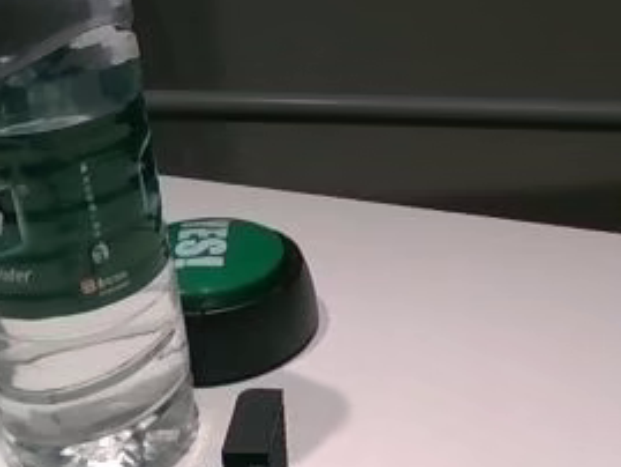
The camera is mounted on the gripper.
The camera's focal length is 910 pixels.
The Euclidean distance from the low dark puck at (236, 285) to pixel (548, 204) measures 63 centimeters.
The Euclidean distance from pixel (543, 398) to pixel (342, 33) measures 62 centimeters.
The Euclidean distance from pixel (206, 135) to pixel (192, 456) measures 70 centimeters.
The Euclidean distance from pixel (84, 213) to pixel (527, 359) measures 17 centimeters.
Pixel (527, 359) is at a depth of 34 centimeters.
